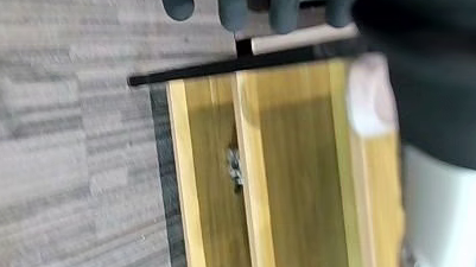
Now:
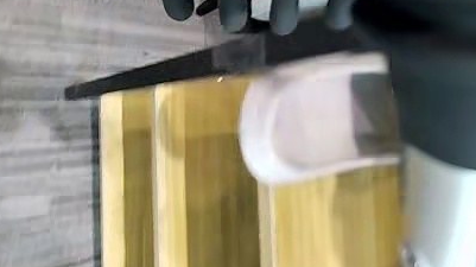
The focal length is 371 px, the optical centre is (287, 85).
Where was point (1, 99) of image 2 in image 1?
[81, 90]
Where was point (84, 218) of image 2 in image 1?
[154, 186]
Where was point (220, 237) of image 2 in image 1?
[289, 186]
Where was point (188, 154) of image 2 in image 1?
[262, 123]
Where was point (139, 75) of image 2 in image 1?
[228, 65]
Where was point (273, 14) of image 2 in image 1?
on the gripper
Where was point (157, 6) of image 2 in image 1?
out of view
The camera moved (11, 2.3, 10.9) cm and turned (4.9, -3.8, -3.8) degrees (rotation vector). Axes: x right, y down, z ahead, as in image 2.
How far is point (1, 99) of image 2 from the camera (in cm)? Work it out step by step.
Same point in image 1: (81, 90)
Lens distortion: small
With the camera's turn undone = (81, 90) rotated by (-4.9, 3.8, 3.8) degrees = (111, 109)
Disparity in x = 111 − 1 = 110 px
Pixels from centre = 111 − 287 = -176 px
Depth = (focal length × move right − pixels from centre × move ahead) / disparity = (371 × 11 − (-176) × 10.9) / 110 = (4081 − (-1918.4)) / 110 = 5999.4 / 110 = 54.5 cm
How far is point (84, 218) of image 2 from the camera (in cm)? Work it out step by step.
Same point in image 1: (154, 186)
Lens distortion: small
With the camera's turn undone = (154, 186) rotated by (-4.9, 3.8, 3.8) degrees = (171, 210)
Disparity in x = 171 − 84 = 87 px
Pixels from centre = 171 − 287 = -116 px
Depth = (focal length × move right − pixels from centre × move ahead) / disparity = (371 × 11 − (-116) × 10.9) / 87 = (4081 − (-1264.4)) / 87 = 5345.4 / 87 = 61.4 cm
